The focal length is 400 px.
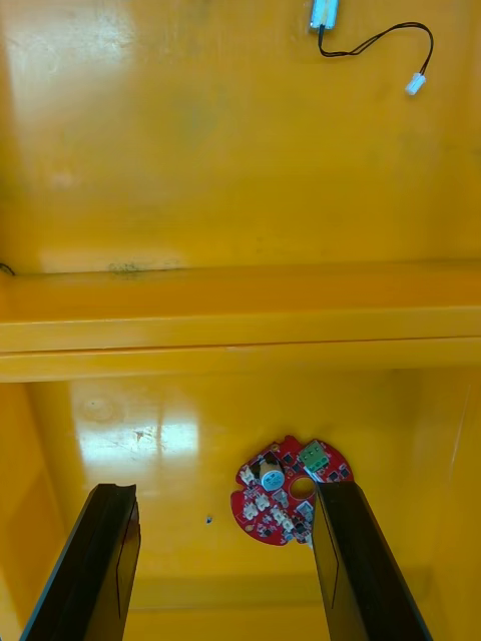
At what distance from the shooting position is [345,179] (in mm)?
217

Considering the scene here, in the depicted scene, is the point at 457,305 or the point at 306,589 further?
the point at 306,589

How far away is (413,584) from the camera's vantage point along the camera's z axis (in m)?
0.335

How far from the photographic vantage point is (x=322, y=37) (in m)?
0.192

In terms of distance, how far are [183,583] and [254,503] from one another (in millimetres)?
121

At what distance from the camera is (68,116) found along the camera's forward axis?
20.5cm

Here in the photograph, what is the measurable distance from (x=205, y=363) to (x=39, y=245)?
126mm

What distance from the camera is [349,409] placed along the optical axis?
27.1cm

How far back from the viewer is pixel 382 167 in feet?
0.707

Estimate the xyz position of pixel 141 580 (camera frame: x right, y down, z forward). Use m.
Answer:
(-0.075, 0.228, 0.329)

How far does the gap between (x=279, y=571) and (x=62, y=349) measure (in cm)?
27.4

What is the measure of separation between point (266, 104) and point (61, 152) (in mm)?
112

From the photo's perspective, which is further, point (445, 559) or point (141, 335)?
point (445, 559)

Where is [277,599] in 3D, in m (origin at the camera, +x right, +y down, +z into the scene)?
(0.040, 0.251, 0.338)

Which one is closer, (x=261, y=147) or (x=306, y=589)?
(x=261, y=147)

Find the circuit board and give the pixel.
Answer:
(291, 488)

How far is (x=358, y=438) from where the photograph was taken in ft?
0.919

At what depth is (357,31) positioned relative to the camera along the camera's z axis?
19.2 centimetres
